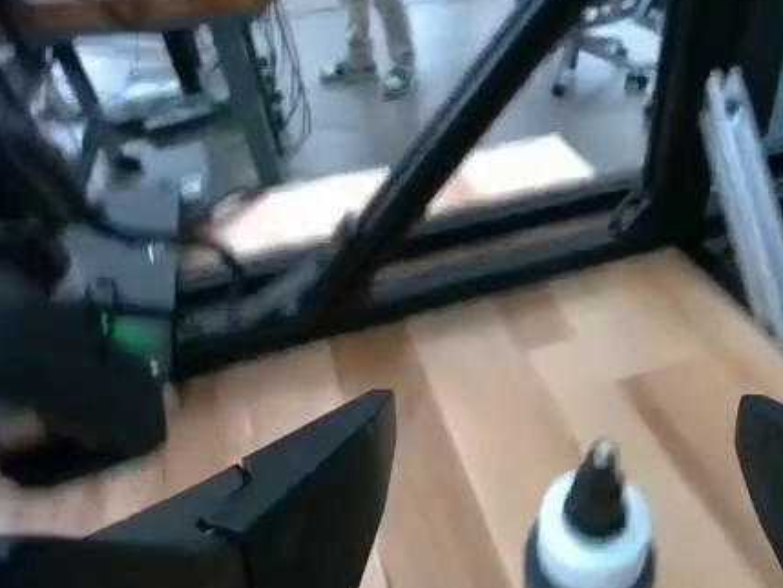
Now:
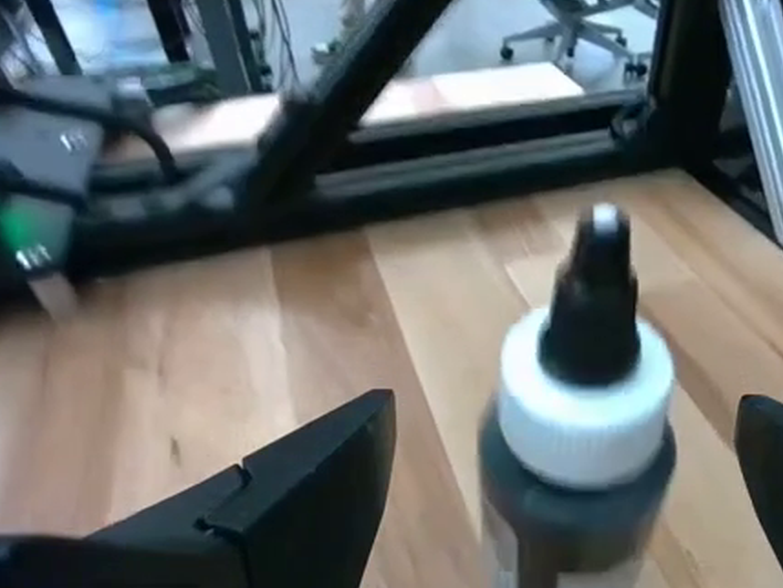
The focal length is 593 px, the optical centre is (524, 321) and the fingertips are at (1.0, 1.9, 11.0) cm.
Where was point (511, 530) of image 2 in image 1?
out of view
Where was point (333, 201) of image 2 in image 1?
[380, 303]
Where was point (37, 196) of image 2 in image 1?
[141, 315]
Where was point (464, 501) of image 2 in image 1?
[500, 557]
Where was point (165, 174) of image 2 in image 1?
[238, 286]
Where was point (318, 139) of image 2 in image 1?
[368, 260]
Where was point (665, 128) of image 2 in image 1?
[658, 214]
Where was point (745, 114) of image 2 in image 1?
[723, 213]
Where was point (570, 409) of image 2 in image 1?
[581, 558]
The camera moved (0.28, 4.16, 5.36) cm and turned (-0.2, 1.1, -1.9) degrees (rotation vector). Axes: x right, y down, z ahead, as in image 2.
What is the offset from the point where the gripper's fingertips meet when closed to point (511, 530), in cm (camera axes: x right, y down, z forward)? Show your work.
In image 1: out of view, so can't triangulate
Depth by eye ≈ 9.4 cm
Right of the camera = (x - centre x) * depth / focal length = (511 - 524) * 9.4 / 593 = -0.2 cm
Down from the camera = (y - centre y) * depth / focal length = (530 - 321) * 9.4 / 593 = 3.3 cm
Offset = (right, down, depth) - fingertips = (-0.2, 3.3, 9.4) - (1.0, 1.9, 11.0) = (-1.2, 1.4, -1.6) cm
Would the fingertips close on that exact spot? yes
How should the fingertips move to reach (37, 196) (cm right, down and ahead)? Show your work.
In image 1: (141, 315)
Lens distortion: small
Without the rotation = (141, 315) rotated by (0.2, -1.1, 1.9) degrees = (125, 300)
Shift in y = 300 - 196 = 104 px
Pixels from centre = 300 - 321 = -21 px
Depth = (focal length * move down - pixels from centre * move ahead) / shift = (593 * 4.16 - (-21) * 5.36) / 104 = (2466.88 - (-112.56)) / 104 = 2579.44 / 104 = 24.8 cm
Right of the camera ≈ -20.7 cm
Down from the camera ≈ -5.3 cm
Offset = (right, down, depth) - fingertips = (-20.7, -5.3, 24.8) - (1.0, 1.9, 11.0) = (-21.7, -7.2, 13.8) cm
Would the fingertips close on that exact spot? no
